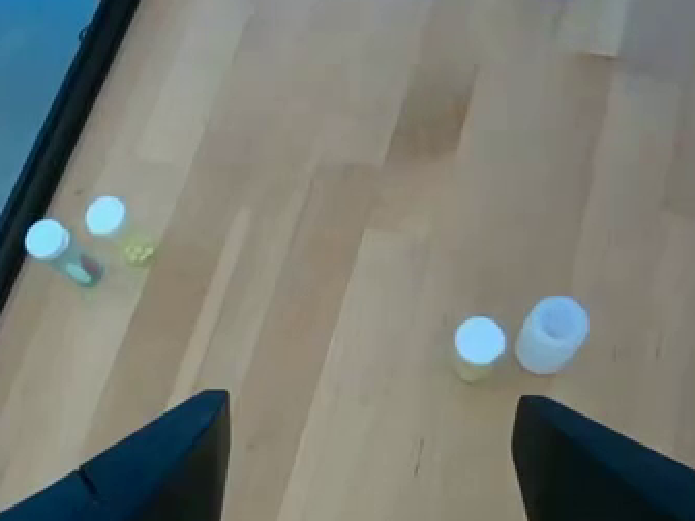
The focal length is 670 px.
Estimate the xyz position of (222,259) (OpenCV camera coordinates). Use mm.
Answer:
(-90, 0, 476)

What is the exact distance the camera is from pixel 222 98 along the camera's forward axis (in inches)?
20.80

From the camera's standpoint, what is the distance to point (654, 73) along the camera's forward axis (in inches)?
19.49

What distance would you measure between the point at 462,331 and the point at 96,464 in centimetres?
31.5

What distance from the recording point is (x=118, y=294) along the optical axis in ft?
1.556

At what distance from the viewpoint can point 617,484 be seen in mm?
75

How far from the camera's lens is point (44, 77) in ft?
5.579

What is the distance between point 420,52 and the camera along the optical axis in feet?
1.717

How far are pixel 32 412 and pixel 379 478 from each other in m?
0.244

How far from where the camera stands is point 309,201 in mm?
486

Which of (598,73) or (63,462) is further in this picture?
(598,73)

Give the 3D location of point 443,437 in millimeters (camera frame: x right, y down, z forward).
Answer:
(60, 111, 414)

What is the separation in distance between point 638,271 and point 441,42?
0.224 metres

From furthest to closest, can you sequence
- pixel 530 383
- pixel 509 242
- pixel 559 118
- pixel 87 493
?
pixel 559 118
pixel 509 242
pixel 530 383
pixel 87 493

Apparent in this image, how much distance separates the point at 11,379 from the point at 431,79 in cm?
37.6

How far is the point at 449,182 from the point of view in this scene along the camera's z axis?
479 millimetres

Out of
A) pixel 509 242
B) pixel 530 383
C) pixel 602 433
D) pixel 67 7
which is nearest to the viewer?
pixel 602 433

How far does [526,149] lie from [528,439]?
40.8cm

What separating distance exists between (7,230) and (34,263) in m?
0.030

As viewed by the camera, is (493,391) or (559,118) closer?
(493,391)

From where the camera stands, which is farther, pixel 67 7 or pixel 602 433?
pixel 67 7

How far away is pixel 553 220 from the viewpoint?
461 millimetres

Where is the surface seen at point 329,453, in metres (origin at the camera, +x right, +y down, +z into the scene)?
(-0.011, 0.123, 0.418)
